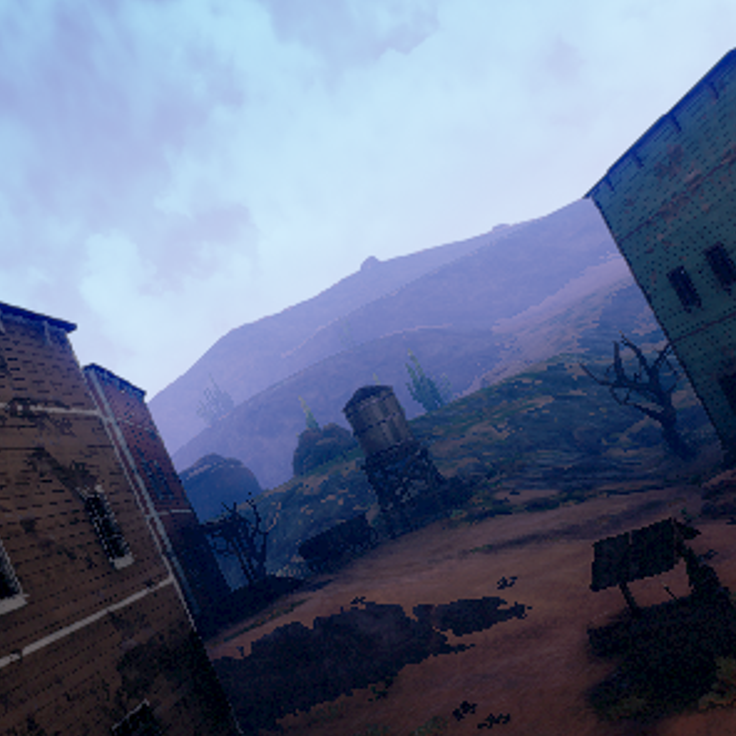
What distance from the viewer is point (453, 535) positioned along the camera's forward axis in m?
32.1

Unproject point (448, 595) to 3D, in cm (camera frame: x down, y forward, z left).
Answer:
(662, 2275, -221)

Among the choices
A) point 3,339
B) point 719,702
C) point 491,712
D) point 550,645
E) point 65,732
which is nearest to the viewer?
point 65,732

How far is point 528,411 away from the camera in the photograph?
5192 cm

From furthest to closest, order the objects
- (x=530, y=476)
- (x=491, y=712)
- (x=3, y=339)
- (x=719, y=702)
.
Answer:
1. (x=530, y=476)
2. (x=491, y=712)
3. (x=3, y=339)
4. (x=719, y=702)

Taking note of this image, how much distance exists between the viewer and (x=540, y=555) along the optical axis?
24.8m

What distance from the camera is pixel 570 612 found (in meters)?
19.7

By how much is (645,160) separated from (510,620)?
50.6 feet

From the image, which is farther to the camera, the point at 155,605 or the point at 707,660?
the point at 155,605

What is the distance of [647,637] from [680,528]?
1.96 metres

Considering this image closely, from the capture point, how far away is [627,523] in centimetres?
2575

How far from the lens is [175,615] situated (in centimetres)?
1590

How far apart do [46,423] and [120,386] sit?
19.4 metres

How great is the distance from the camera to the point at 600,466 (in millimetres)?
40969

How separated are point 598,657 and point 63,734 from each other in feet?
34.4

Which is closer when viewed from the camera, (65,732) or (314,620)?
(65,732)

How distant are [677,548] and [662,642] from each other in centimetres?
162

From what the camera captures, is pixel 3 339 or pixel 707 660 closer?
pixel 707 660

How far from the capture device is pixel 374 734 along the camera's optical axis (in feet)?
55.4

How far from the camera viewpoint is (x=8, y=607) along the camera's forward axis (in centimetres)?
1075

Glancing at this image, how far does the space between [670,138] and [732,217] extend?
3.14 metres

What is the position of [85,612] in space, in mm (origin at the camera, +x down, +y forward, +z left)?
(4155, 12724, 4782)

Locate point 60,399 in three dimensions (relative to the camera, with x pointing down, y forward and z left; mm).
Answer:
(681, 15635, 6299)
